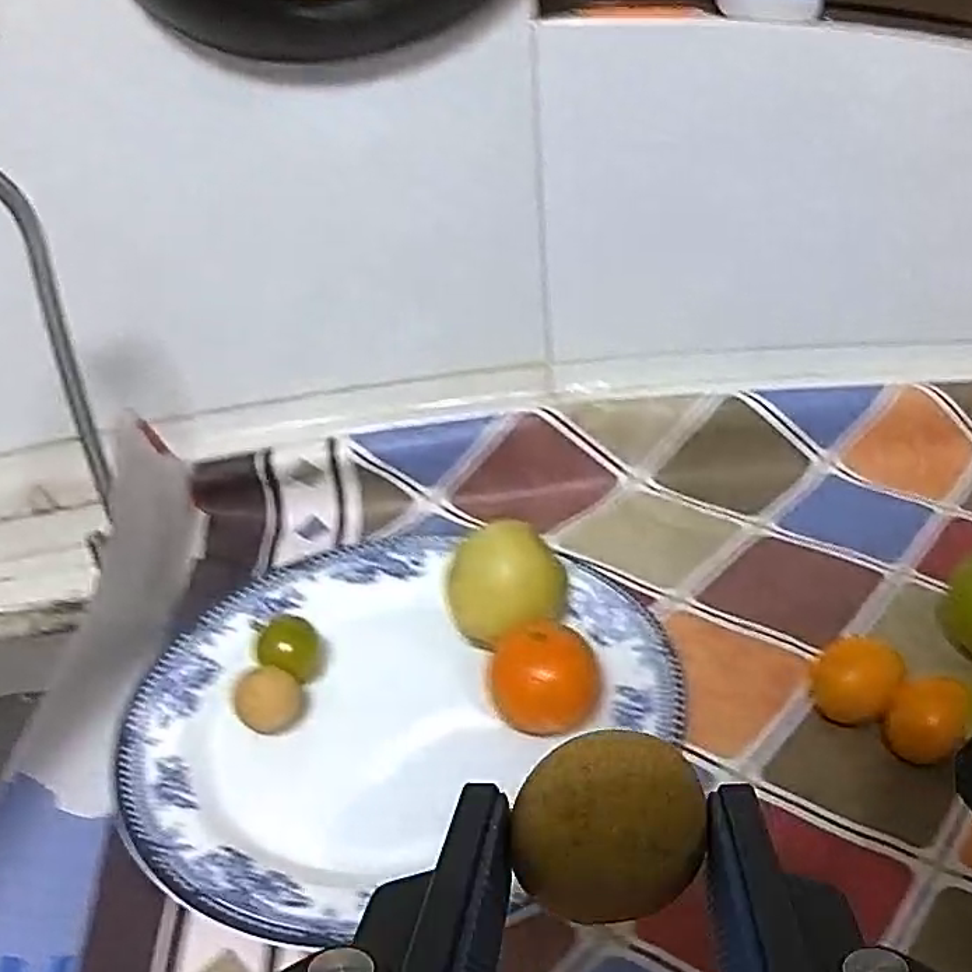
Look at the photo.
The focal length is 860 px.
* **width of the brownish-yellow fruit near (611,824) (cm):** 3
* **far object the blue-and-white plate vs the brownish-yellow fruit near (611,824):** blue-and-white plate
